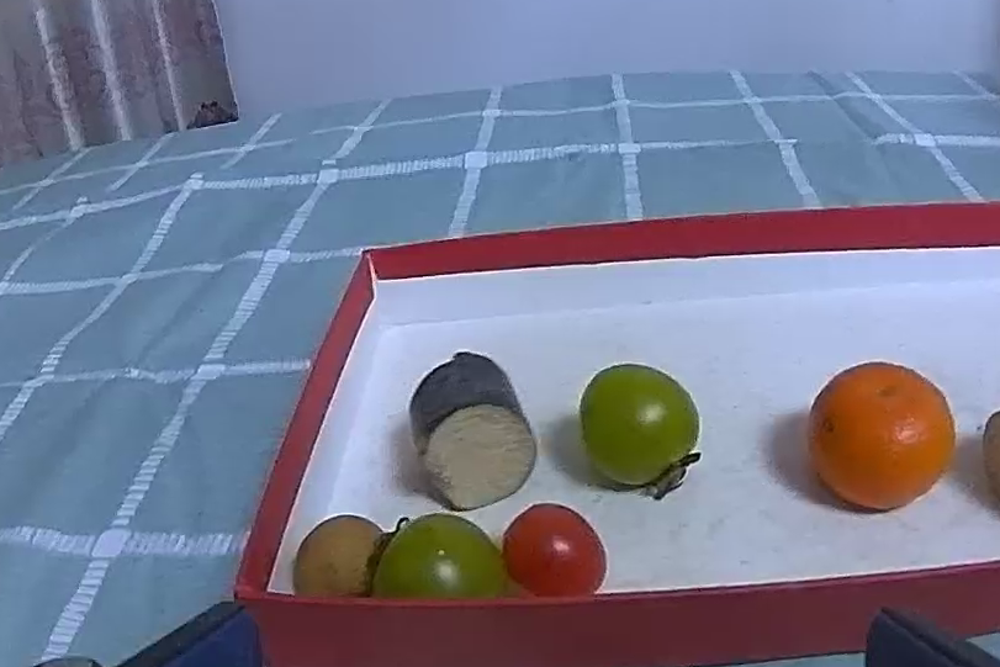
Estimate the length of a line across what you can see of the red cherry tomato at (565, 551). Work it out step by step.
Real size ~ 2.5 cm
Edge pixels: (502, 551), (604, 551)
Size in the image = 604 - 502 = 102 px
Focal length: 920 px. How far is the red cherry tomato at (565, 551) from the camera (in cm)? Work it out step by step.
Distance from the camera = focal length * real size / size in the image = 920 * 2.5 / 102 = 22.5 cm
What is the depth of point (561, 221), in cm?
44.8
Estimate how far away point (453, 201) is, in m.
0.479
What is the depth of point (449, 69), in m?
1.198
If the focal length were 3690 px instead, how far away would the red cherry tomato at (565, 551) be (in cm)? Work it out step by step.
Distance from the camera = focal length * real size / size in the image = 3690 * 2.5 / 102 = 90.4 cm
